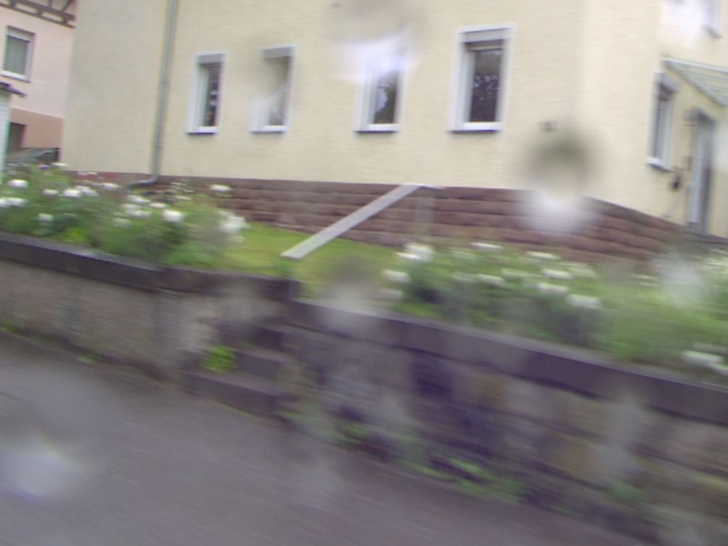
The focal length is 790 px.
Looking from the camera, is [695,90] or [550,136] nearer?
[550,136]

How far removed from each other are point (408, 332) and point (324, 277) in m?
2.87

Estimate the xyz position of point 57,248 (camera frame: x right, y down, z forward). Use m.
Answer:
(-2.65, -0.22, 7.48)

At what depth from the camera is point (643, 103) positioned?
11.9m

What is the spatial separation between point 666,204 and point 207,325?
9.32 meters

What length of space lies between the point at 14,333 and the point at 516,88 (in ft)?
22.6

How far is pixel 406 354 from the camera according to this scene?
4833 mm

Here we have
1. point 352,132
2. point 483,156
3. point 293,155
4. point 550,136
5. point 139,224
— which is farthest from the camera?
point 293,155

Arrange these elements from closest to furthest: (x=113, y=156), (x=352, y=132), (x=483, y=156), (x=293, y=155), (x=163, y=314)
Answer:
1. (x=163, y=314)
2. (x=483, y=156)
3. (x=352, y=132)
4. (x=293, y=155)
5. (x=113, y=156)

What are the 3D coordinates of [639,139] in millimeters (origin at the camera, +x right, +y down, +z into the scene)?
(4324, -2019, 11893)

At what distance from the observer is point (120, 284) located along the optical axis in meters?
6.50

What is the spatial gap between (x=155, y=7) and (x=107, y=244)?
10893mm

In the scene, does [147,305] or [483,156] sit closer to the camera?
[147,305]

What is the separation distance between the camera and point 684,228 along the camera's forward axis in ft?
44.6

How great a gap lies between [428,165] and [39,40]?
17540 millimetres

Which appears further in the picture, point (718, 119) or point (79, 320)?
point (718, 119)

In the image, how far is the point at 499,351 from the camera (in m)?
4.45

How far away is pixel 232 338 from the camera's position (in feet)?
20.8

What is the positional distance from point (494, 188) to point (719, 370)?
740 centimetres

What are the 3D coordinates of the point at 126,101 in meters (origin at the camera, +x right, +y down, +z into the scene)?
(-4.76, -3.39, 17.00)

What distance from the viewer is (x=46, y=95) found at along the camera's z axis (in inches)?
999

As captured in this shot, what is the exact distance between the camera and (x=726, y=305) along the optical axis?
4.17 meters

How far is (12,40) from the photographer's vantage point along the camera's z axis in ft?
81.9
